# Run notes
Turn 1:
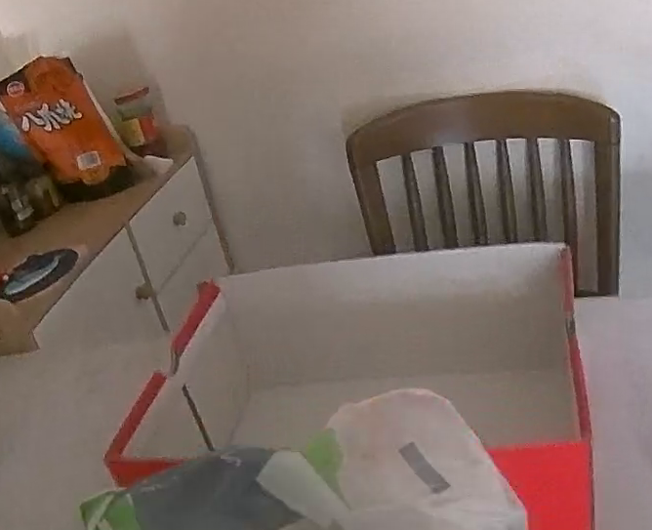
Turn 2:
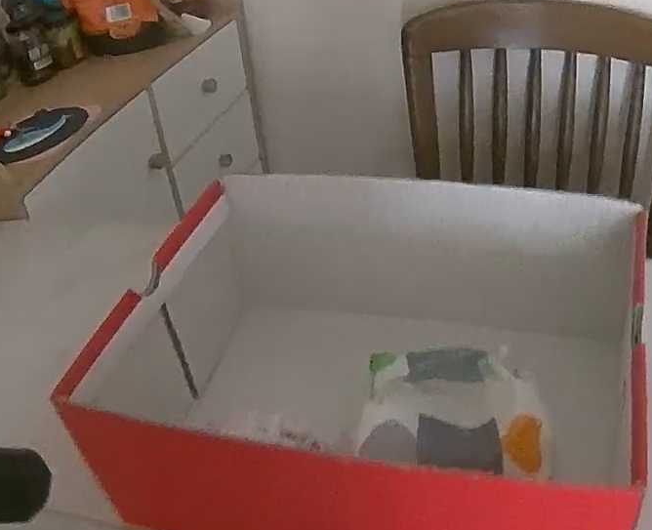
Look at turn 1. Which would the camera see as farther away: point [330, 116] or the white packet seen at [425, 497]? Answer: point [330, 116]
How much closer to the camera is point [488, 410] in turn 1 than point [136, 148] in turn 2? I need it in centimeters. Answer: 42.0
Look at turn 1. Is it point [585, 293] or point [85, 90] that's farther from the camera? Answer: point [585, 293]
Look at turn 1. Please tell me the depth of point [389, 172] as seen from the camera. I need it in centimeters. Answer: 126.0
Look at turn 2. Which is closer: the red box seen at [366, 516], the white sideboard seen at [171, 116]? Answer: red box
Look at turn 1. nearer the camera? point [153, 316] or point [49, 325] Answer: point [49, 325]
